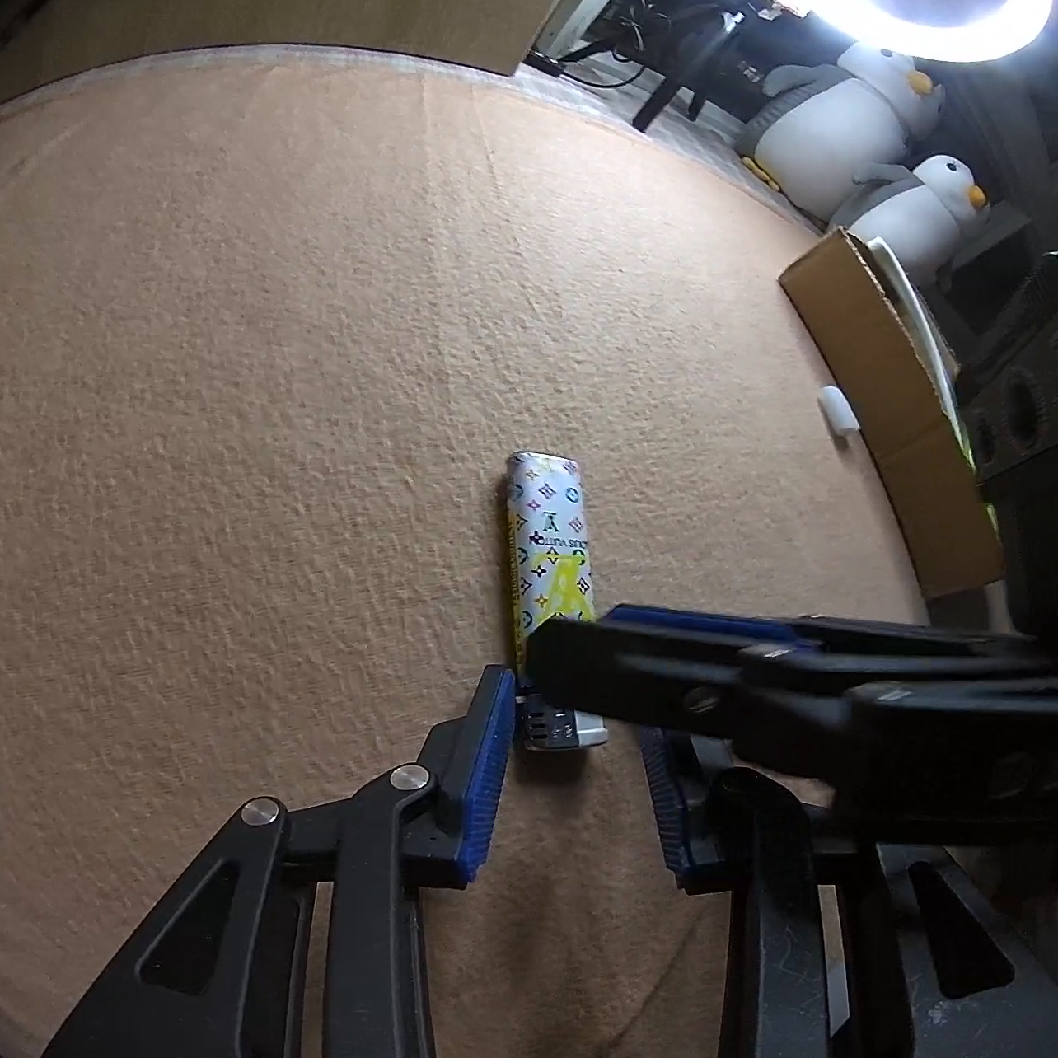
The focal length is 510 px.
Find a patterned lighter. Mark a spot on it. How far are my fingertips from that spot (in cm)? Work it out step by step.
Where the fingertips would meet: at (576, 679), depth ≈ 13.1 cm
Patterned lighter: at (544, 498), depth ≈ 14.0 cm
Ahead = object depth - fingertip depth = 14.0 - 13.1 = 0.9 cm
Right of the fingertips ≈ -0.9 cm
Down from the fingertips ≈ -4.8 cm
Straight-line distance = √(ahead² + right² + down²) = √(0.9² + (-0.9)² + (-4.8)²) = 5.0 cm
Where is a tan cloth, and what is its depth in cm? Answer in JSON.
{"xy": [246, 323], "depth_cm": 11.9}
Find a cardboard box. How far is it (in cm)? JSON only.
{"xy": [832, 286], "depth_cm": 27.6}
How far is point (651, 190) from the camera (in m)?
0.266
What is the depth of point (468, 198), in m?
0.181
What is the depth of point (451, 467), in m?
0.141
